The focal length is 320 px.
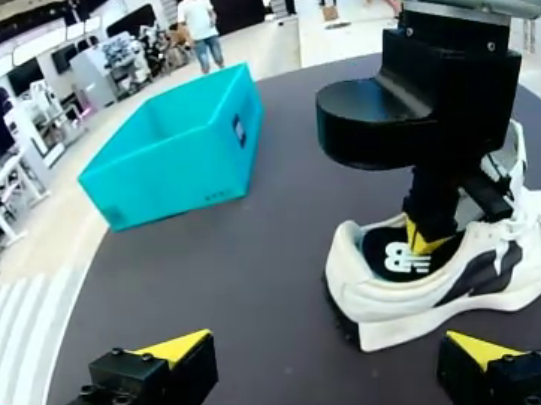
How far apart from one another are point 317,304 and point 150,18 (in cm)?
812.0

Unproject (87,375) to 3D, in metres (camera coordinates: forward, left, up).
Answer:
(0.345, 0.274, -0.234)

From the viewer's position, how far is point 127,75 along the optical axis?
20.624ft

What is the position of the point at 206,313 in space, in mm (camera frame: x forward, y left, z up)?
(366, 81, -132)

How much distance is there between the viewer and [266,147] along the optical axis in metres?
0.631

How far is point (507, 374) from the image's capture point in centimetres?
5.4

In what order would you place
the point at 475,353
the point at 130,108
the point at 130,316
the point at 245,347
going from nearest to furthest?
the point at 475,353 → the point at 245,347 → the point at 130,316 → the point at 130,108

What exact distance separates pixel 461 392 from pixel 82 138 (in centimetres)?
677.5

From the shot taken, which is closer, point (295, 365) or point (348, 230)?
point (348, 230)

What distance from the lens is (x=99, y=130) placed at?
5.193 metres

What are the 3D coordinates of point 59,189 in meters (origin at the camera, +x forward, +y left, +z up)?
(3.801, 3.069, 0.224)

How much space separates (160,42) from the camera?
6211 millimetres

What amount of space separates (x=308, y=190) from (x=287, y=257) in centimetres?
12.9

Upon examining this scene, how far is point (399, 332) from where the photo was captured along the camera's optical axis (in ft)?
0.822

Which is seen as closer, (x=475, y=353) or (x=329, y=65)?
(x=475, y=353)

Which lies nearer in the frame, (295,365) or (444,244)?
(444,244)

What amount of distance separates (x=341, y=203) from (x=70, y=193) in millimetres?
3991

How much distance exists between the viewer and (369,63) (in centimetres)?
85.9

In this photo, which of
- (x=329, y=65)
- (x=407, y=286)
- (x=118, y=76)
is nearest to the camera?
(x=407, y=286)

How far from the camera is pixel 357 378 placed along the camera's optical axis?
24.7 centimetres

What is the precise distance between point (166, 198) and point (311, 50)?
4.413 metres

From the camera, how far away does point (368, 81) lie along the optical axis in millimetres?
181

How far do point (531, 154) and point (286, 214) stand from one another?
0.403 meters
